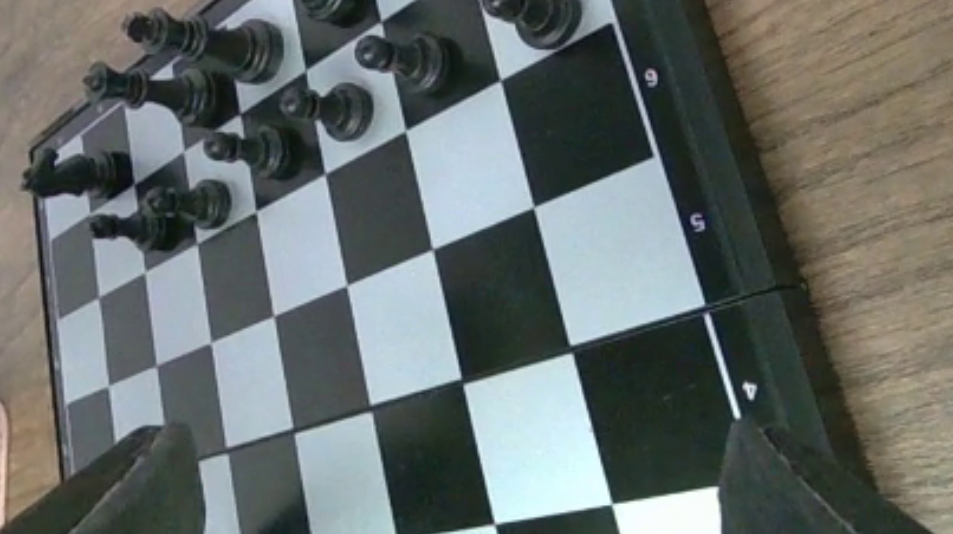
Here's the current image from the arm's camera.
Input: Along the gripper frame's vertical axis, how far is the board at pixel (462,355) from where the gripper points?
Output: down by 6.4 centimetres
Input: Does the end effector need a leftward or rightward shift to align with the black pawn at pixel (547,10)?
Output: right
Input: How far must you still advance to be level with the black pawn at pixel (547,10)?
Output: ~12.4 centimetres
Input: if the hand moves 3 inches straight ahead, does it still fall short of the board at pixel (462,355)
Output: yes
